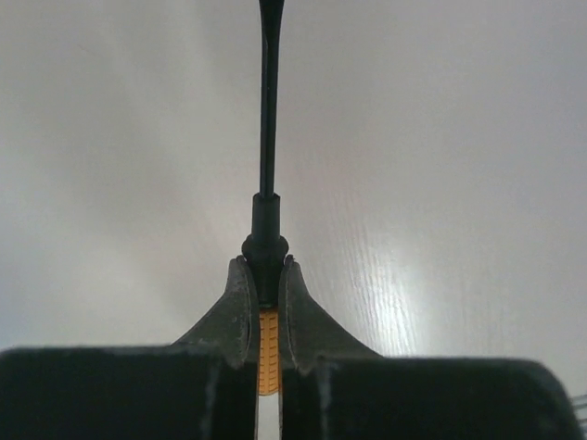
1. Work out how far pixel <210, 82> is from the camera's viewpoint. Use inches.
approximately 7.8 in
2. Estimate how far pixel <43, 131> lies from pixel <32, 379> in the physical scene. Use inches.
approximately 8.3 in
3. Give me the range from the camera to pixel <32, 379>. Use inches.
approximately 1.2 in
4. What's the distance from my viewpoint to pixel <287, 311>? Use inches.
approximately 3.7 in
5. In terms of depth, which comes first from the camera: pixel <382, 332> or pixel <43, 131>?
pixel <43, 131>
